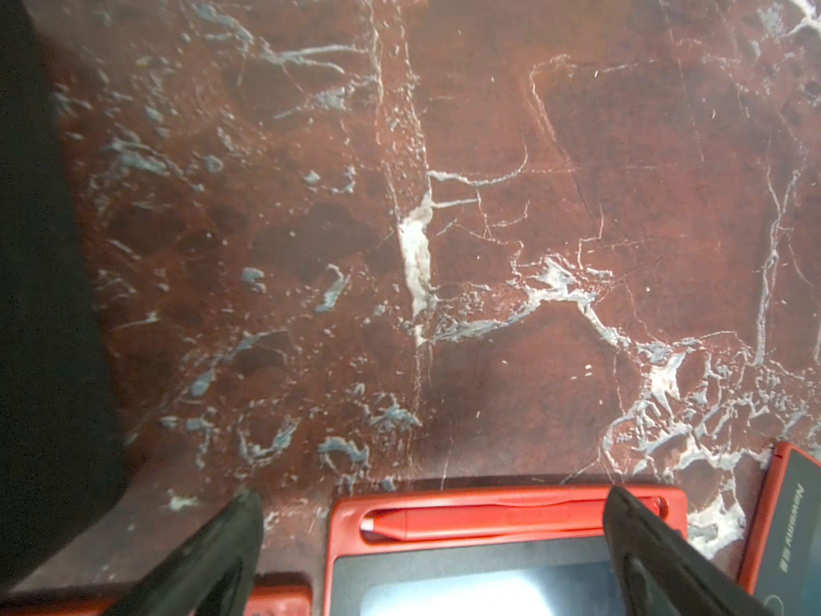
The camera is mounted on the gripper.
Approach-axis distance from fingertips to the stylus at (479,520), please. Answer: 1.5 cm
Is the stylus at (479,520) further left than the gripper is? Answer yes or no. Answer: No
